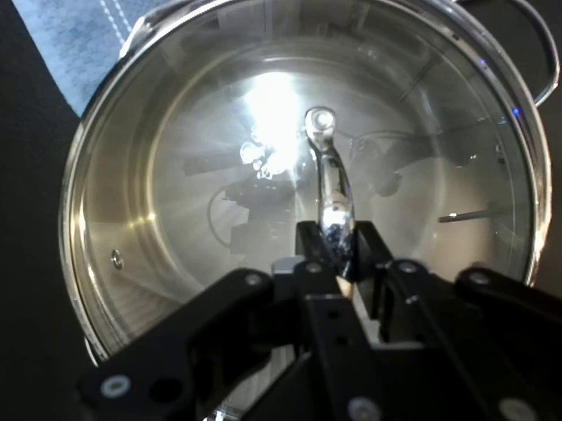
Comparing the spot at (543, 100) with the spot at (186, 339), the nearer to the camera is the spot at (186, 339).
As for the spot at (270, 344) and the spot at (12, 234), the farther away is the spot at (12, 234).
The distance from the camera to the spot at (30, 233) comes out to 330 mm.
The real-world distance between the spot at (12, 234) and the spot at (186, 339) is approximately 303 mm.
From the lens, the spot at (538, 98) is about 331 mm away.
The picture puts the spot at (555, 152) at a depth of 344 mm.
